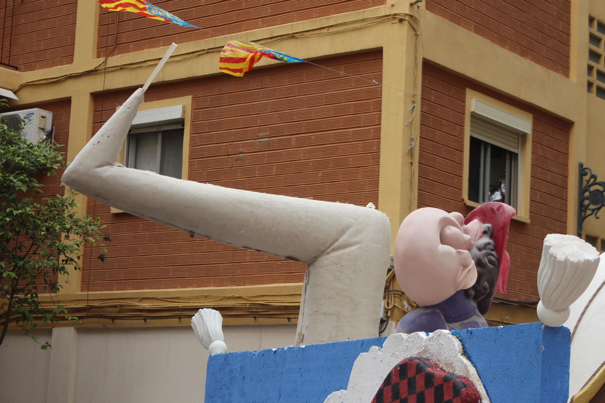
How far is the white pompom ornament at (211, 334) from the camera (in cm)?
543.8
